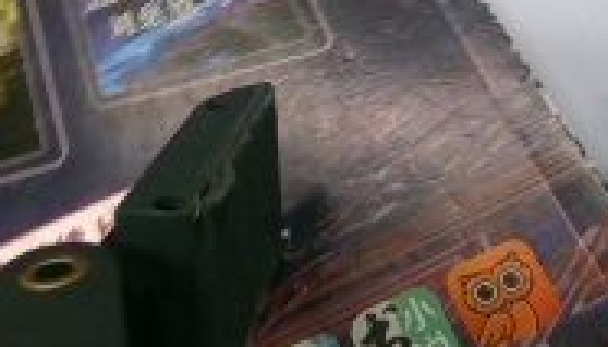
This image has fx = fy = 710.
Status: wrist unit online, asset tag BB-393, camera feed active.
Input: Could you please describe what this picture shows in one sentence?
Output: A dark, angular gripper-like part is seen close up over a glossy printed surface with Chinese characters, colourful app-style icons and an orange owl picture.
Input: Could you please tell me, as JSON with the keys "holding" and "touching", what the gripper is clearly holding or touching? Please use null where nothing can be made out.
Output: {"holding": null, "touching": null}
Input: How far back from the lens is pixel <344, 175>?
Output: roughly 96 millimetres
Input: Which object has the greater depth, pixel <606, 289> or pixel <129, 70>?
Output: pixel <129, 70>
Input: camera to pixel <279, 263> distance pls
Output: roughly 92 millimetres
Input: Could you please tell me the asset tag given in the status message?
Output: The asset tag is BB-393.
Input: Tell me how far into the scene the spot near <384, 119> sits, measured from the camera.
Output: roughly 97 millimetres
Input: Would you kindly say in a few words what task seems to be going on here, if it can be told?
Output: Unclear; no obvious task visible
